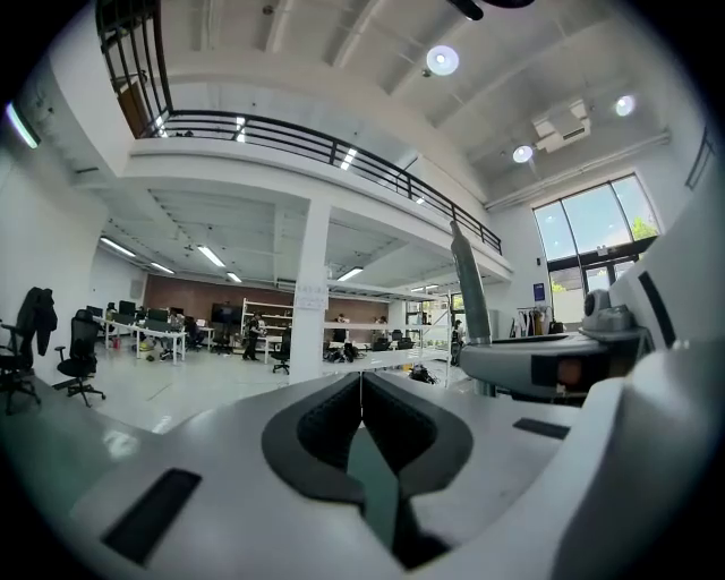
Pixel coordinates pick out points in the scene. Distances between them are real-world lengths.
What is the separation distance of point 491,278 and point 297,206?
17.383 feet

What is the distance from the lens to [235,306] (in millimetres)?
5104

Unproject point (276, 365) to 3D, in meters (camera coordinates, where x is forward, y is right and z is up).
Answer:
(4.037, -2.225, -2.041)

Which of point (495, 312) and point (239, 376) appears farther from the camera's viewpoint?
point (495, 312)

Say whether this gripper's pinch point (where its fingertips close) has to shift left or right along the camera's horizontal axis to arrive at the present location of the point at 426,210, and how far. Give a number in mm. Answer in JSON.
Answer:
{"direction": "right", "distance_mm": 919}

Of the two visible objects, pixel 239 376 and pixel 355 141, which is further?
pixel 355 141

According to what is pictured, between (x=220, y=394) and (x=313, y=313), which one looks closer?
(x=313, y=313)

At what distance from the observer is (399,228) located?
2030 mm

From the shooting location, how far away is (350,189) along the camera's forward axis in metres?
1.766

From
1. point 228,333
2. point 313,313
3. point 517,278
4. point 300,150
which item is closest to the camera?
point 313,313

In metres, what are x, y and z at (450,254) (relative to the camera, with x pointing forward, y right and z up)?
(2.648, 1.500, 0.576)

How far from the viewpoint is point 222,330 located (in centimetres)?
484.9

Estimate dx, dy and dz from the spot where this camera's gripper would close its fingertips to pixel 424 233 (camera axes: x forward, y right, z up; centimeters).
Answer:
(213.5, 87.6, 81.9)

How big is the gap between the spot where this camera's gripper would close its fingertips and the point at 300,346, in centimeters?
138.2

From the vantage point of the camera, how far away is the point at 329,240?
2957 mm

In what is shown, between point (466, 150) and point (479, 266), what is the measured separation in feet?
11.159

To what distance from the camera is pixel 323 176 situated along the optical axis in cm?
154.8

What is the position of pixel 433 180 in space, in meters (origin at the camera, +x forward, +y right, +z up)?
(3.281, 1.617, 2.419)

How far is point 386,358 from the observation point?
199.8cm

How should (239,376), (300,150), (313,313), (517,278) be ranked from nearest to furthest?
(313,313) < (300,150) < (239,376) < (517,278)

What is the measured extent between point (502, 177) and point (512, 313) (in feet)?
13.779

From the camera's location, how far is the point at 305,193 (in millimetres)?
1514

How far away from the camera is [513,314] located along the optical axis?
3.739 meters

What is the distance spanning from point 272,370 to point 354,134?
21.522ft

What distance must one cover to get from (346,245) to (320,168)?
1.705 m

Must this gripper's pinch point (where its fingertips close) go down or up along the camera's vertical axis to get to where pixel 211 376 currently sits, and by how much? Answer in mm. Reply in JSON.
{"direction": "down", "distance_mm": 1839}

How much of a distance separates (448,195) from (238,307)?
7.110m
